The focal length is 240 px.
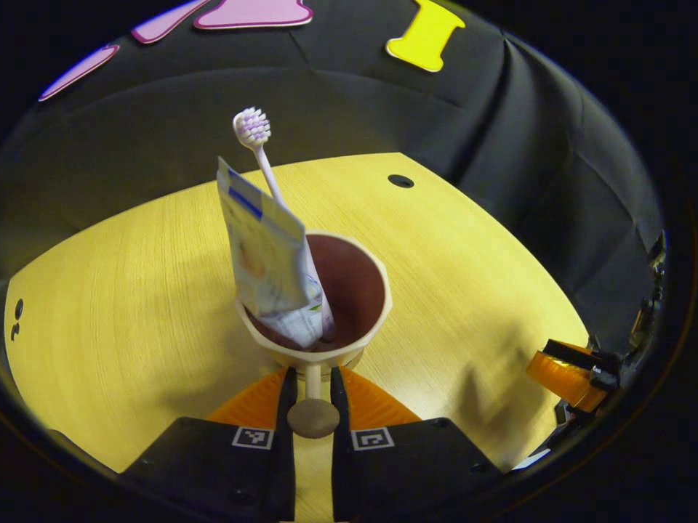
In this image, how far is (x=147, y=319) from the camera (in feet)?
0.552

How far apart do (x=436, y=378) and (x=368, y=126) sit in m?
0.462

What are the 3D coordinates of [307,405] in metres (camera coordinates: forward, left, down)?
(0.083, 0.015, 0.072)

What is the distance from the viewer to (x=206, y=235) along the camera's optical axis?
254 mm

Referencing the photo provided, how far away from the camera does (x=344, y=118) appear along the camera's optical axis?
0.333 m

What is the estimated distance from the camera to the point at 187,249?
9.23 inches

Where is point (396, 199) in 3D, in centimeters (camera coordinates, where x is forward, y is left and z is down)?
(38.8, -8.5, -12.2)

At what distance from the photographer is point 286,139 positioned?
323 mm

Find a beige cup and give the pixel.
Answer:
[322, 351]

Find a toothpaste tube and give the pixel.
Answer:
(266, 261)

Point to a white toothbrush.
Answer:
[253,131]

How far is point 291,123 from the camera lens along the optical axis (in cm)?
29.6

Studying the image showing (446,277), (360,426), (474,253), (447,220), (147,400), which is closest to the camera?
(360,426)

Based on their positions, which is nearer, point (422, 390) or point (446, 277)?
point (422, 390)

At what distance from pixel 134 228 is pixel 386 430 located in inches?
15.60

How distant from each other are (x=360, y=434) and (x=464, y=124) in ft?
2.382

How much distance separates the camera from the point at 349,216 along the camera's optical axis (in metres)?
0.332

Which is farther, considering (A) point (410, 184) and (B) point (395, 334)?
(A) point (410, 184)

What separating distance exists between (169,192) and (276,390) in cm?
37.7

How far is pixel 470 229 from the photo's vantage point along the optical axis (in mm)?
379
